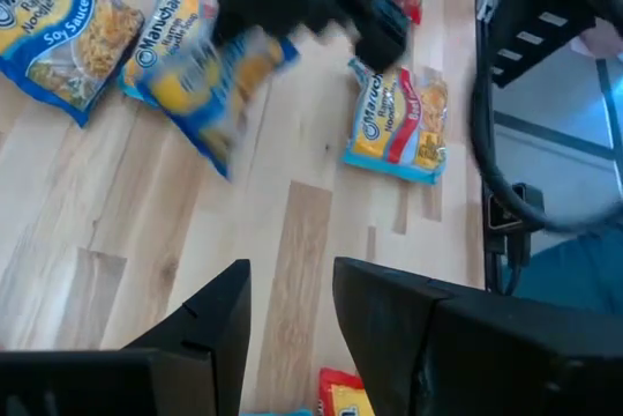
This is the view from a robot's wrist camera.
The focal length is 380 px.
Would swinging the camera left bring the round logo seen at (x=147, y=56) closer to the middle of the image?
=> yes
Tap the beef packet seen at (x=396, y=146) on its left side, camera view. Does the beef packet seen at (x=396, y=146) end up farther or closer, relative to the round logo?
=> farther
To make space for a caption beside the blue Maruchan noodle packet seen at (x=54, y=42), away from the beef packet seen at (x=396, y=146), should the image be padded on the left or right edge?
=> left
